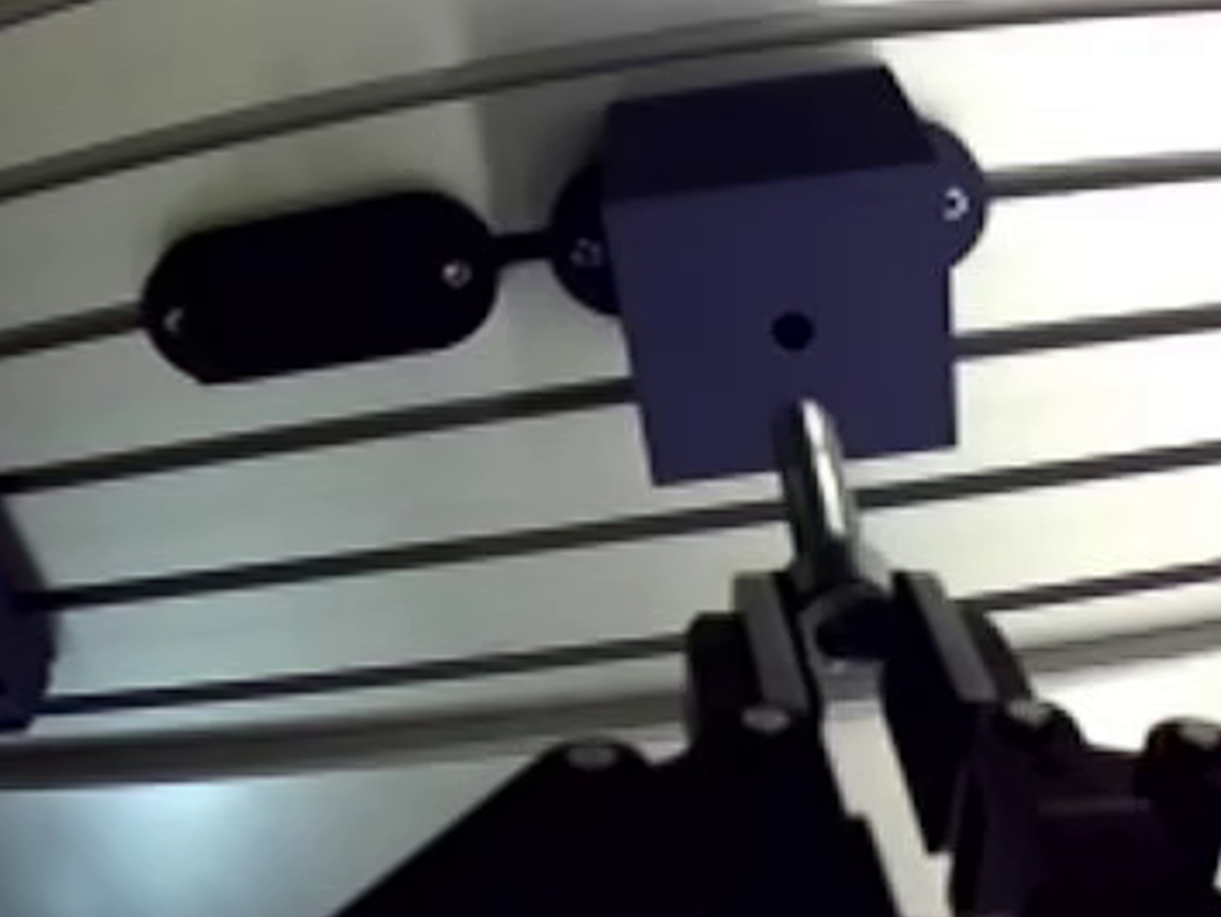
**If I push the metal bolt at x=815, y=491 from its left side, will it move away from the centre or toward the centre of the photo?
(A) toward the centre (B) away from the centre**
B

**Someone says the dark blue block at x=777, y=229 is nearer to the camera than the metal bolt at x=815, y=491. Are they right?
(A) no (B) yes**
A

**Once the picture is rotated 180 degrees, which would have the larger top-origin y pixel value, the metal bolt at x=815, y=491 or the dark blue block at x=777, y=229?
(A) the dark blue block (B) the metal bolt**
A

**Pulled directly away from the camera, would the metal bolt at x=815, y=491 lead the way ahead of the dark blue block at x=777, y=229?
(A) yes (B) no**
B

